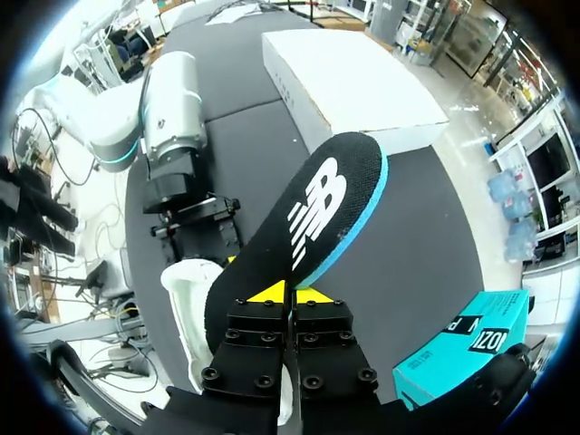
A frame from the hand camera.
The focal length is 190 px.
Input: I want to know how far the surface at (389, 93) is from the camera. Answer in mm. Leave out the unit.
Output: 254
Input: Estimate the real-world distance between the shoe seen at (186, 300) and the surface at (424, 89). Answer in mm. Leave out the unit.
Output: 582
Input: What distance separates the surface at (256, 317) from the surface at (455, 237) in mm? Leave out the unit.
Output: 417
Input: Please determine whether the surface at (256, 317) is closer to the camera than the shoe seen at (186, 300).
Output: Yep.
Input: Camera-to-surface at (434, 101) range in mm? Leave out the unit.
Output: 268
